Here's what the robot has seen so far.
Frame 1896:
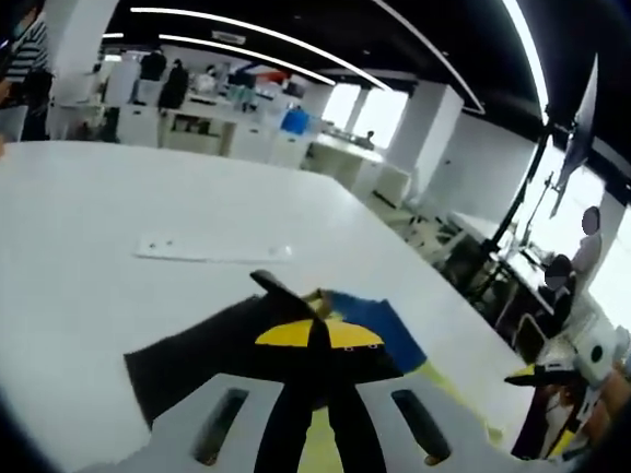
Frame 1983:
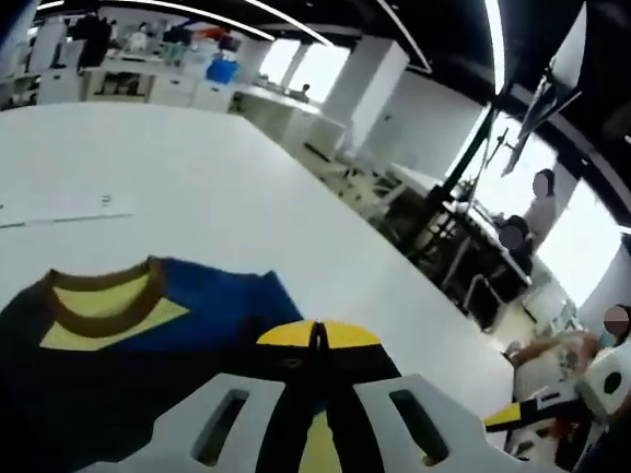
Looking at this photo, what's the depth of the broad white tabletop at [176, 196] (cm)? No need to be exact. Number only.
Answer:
28
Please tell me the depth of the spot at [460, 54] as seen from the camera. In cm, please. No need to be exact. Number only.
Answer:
209
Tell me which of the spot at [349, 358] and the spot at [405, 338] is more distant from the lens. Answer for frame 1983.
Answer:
spot at [405, 338]
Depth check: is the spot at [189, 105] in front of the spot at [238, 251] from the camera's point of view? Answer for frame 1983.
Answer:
no
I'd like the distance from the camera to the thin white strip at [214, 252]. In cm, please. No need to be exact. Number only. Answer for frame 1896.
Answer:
38
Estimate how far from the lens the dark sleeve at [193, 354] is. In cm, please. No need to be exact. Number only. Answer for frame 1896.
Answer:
22
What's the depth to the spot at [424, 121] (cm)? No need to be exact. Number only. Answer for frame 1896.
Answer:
330
